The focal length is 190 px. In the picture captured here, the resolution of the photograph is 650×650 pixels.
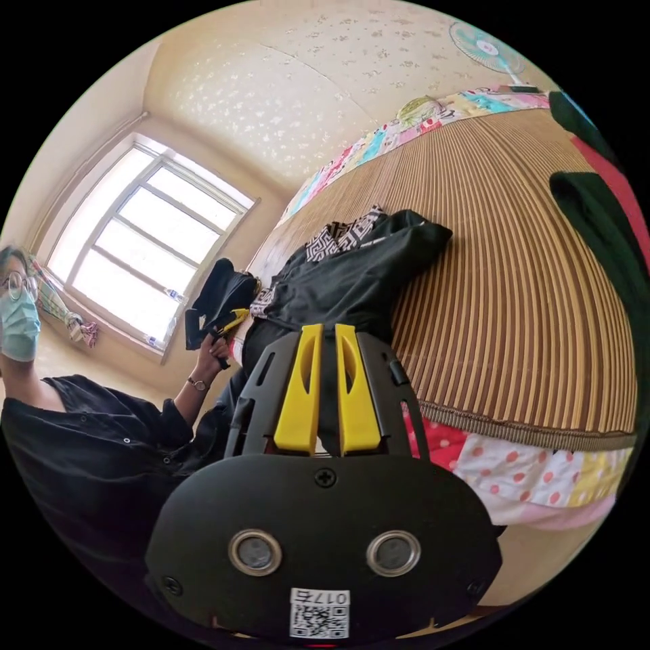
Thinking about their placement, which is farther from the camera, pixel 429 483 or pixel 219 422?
pixel 219 422

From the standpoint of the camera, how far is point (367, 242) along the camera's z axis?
34.6 cm

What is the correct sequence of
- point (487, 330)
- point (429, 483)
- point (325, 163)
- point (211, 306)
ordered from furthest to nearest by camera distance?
point (325, 163)
point (211, 306)
point (487, 330)
point (429, 483)

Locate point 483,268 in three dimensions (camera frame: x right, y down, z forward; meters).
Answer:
(0.196, -0.079, 0.173)

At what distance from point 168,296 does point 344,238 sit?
2.23 m

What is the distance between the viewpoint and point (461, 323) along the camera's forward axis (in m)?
0.17

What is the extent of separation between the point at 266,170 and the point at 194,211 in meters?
1.05

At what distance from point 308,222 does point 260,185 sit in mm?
2021

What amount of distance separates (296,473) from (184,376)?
7.683ft

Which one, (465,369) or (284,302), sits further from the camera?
(284,302)

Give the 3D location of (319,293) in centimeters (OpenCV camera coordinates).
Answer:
(-0.8, -7.8, 36.4)

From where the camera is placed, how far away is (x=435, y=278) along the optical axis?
22.2cm

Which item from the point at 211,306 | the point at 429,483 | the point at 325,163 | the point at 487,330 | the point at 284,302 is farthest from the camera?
the point at 325,163

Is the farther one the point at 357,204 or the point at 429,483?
the point at 357,204

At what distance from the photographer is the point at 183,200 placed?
163.8cm

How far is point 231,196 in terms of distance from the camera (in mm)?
1928

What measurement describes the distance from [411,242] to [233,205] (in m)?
2.68

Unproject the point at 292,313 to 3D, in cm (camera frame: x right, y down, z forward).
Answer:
(-7.2, -4.6, 41.8)

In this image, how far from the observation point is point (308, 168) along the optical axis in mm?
1648

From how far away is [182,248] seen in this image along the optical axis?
1.75m

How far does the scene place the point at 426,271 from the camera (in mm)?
237

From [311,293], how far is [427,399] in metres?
0.30

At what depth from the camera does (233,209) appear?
2023mm
